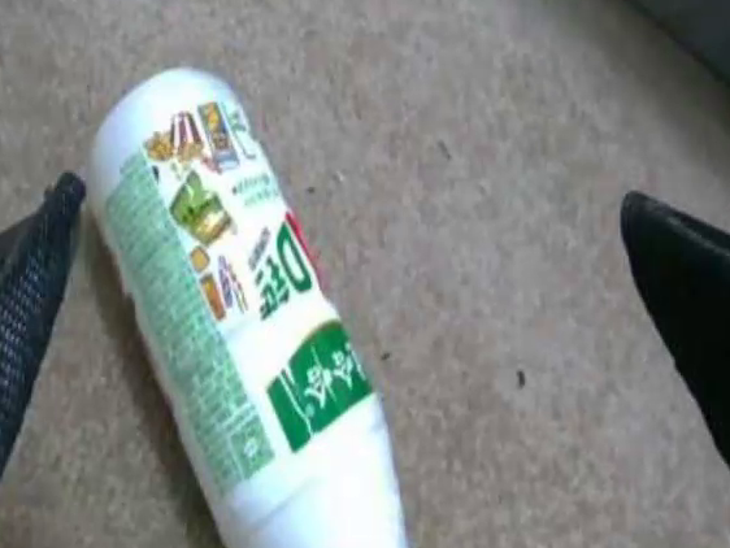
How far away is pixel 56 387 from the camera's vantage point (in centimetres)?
17.0

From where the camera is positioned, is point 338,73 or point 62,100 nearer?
point 62,100

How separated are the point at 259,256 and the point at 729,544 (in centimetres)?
28.2

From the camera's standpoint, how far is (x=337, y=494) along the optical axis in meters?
0.15

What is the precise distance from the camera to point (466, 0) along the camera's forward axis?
0.39m

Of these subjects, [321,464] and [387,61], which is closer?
[321,464]

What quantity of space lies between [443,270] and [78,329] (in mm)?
157

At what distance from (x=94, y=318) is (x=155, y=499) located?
44 mm

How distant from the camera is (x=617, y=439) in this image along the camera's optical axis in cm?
30.8

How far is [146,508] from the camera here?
0.565ft

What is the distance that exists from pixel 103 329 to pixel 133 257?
0.096 feet

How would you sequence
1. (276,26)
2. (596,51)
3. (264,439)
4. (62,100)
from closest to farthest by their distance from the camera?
(264,439)
(62,100)
(276,26)
(596,51)

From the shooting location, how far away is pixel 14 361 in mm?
94

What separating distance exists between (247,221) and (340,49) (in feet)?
0.50

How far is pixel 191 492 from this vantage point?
181 mm

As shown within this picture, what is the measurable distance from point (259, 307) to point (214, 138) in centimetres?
3.8

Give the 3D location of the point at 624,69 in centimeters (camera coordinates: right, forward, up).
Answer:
(19.5, 48.7, 11.7)

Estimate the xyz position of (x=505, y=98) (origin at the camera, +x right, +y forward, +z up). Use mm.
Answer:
(81, 371, 77)

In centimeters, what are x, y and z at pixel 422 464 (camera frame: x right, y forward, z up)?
(2.0, 23.5, -5.2)

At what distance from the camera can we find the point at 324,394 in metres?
0.16

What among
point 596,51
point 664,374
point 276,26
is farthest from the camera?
point 596,51

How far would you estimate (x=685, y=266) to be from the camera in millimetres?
107

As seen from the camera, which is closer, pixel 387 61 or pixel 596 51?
pixel 387 61
